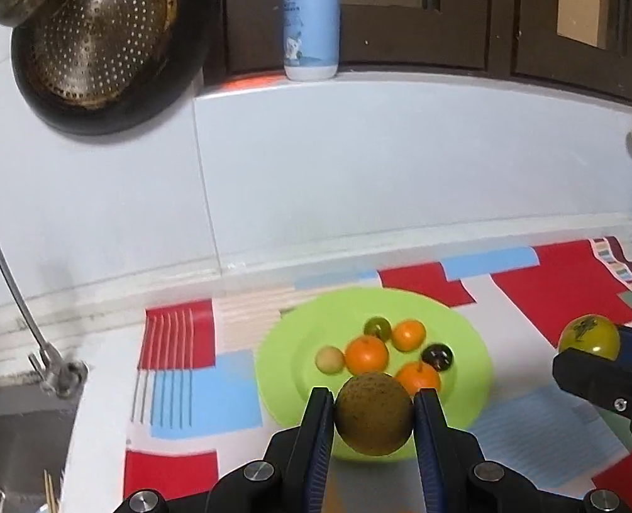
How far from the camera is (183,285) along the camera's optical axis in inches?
17.28

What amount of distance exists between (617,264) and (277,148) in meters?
0.530

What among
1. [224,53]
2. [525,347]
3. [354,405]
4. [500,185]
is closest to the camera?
[354,405]

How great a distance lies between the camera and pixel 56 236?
38.8 cm

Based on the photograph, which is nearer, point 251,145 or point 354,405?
point 354,405

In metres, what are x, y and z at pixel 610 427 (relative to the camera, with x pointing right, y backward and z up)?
(0.266, -0.251, -0.152)

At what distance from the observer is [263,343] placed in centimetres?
36.9

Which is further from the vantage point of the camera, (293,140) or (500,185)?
(500,185)

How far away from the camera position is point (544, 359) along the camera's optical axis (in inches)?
13.34

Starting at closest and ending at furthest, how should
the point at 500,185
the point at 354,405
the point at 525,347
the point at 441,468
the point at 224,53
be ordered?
1. the point at 441,468
2. the point at 354,405
3. the point at 525,347
4. the point at 224,53
5. the point at 500,185

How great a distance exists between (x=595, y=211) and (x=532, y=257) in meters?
0.176

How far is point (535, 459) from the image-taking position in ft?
0.801

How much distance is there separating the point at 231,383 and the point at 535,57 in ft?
1.899

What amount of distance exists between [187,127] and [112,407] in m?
0.290

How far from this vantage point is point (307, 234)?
1.495 feet

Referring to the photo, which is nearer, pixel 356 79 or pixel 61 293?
pixel 356 79

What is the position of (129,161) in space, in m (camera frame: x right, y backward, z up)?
(-0.200, -0.371, 0.104)

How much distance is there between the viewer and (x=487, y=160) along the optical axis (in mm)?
446

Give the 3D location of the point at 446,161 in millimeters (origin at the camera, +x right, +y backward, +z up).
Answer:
(154, -438, 118)

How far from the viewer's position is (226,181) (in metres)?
0.406

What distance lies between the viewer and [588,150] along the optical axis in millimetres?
456

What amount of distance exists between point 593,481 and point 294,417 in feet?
0.851

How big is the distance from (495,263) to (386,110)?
253 mm
